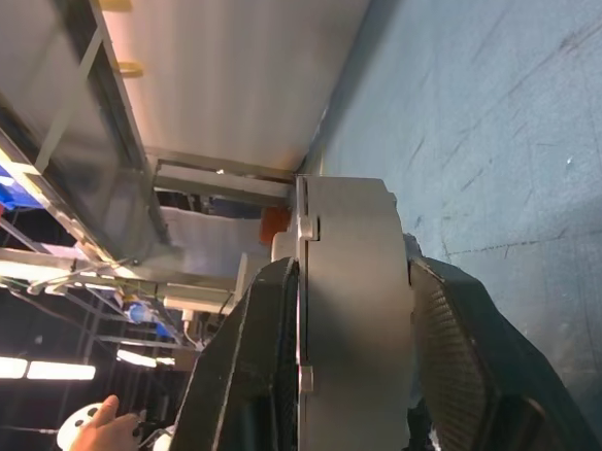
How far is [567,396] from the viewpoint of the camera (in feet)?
0.198

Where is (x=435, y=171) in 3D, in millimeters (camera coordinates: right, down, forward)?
(104, -42, 313)

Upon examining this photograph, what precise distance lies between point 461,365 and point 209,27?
0.766m

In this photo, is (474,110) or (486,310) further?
(474,110)

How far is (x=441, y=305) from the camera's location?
0.076 meters

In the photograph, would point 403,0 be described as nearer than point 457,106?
No

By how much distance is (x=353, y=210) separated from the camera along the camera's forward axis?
105 millimetres

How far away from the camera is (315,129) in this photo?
3.000 feet

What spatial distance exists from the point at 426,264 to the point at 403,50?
0.404 metres

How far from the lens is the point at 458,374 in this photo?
0.069 metres

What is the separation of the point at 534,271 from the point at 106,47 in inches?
22.34

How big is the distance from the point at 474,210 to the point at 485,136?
0.155 ft

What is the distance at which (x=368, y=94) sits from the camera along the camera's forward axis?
551mm

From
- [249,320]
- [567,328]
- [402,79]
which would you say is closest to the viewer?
[249,320]

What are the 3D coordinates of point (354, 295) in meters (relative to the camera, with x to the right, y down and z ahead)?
(0.012, 0.015, 0.090)

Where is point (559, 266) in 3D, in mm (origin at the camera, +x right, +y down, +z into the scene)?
(113, 18, 175)

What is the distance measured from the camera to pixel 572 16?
19.3 centimetres

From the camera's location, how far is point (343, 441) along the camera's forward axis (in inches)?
3.58

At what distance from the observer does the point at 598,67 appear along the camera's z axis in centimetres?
17.2

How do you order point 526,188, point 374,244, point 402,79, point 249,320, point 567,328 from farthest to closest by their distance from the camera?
point 402,79 > point 526,188 > point 567,328 > point 374,244 > point 249,320

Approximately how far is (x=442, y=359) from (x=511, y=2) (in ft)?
0.847

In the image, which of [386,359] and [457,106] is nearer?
[386,359]

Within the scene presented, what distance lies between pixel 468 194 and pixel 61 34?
47.2 centimetres
